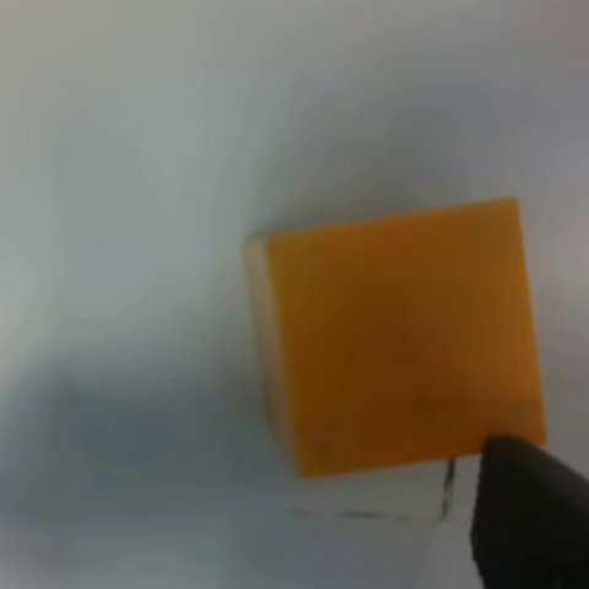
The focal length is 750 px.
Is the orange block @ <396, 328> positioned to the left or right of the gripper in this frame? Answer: right
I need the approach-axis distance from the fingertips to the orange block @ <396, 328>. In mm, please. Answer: 8 mm
